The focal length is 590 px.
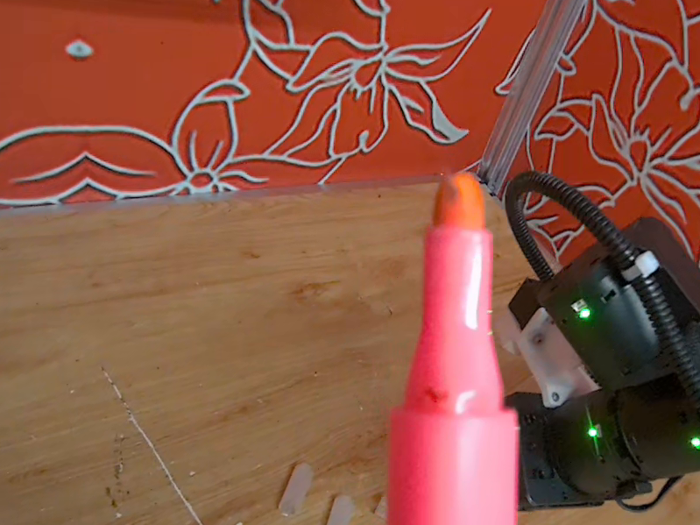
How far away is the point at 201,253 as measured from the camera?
2.066ft

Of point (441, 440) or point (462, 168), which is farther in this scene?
point (462, 168)

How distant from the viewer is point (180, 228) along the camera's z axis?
25.69 inches

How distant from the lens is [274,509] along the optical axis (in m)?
0.438

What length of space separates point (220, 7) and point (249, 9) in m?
0.029

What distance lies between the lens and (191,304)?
1.883ft

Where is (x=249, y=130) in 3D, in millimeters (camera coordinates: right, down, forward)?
(-107, -136, 715)

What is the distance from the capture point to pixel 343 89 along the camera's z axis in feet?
2.444

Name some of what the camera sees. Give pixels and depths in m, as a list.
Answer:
- pink-red pen (454,430): 0.060 m

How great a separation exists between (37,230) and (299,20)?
0.323 m

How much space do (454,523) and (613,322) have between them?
242 mm

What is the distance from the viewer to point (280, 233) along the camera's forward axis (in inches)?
27.11

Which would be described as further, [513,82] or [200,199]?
[513,82]

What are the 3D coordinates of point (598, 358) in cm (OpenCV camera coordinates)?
(12.7, 4.5, 28.1)

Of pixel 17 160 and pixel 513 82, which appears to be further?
pixel 513 82

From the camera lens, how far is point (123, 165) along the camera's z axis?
0.668 m

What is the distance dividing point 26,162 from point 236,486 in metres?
0.369

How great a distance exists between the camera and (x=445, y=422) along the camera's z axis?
6.0cm
